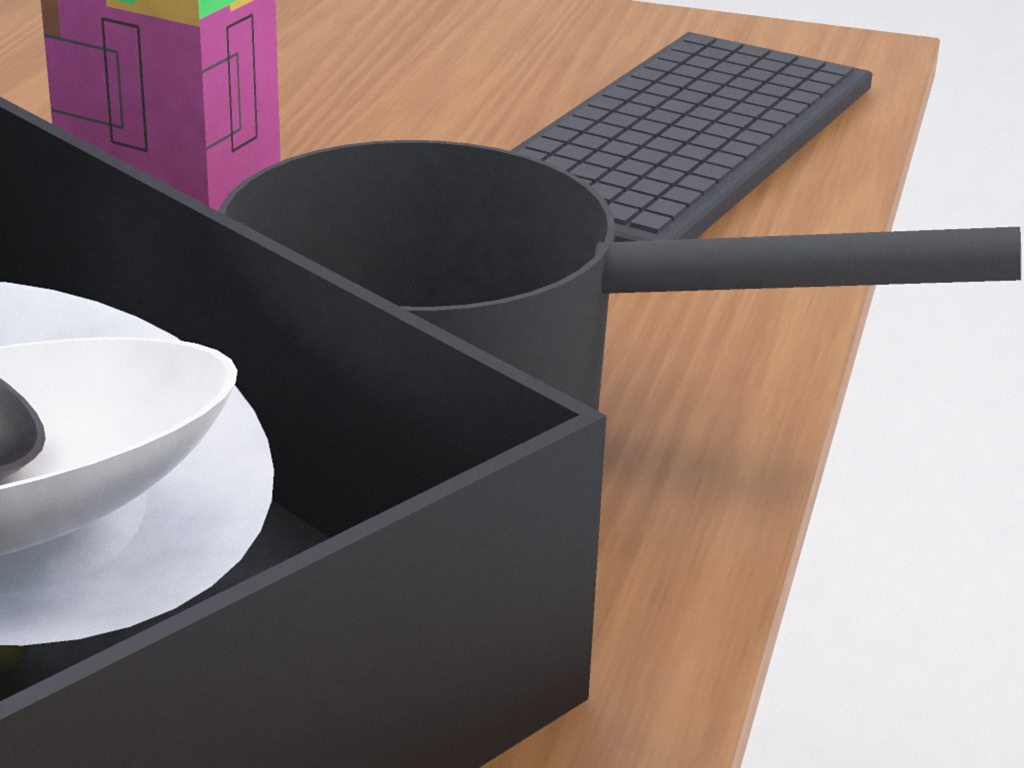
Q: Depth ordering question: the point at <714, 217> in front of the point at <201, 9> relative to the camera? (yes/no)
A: no
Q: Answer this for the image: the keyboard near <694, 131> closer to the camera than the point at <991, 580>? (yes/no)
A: yes
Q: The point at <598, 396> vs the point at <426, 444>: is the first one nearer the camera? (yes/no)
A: no
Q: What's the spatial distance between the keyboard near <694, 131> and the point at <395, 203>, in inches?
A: roughly 10.8 inches
